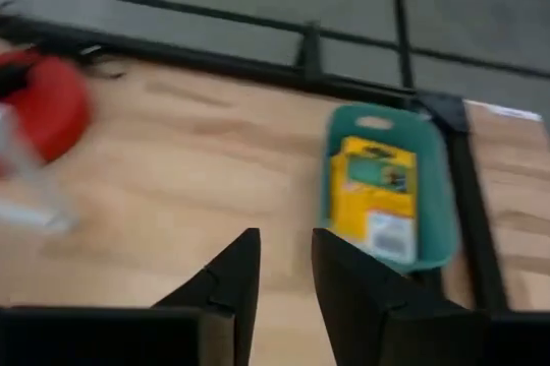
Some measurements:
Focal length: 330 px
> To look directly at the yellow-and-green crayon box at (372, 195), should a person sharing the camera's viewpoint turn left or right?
right
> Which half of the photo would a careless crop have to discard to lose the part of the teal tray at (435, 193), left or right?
right
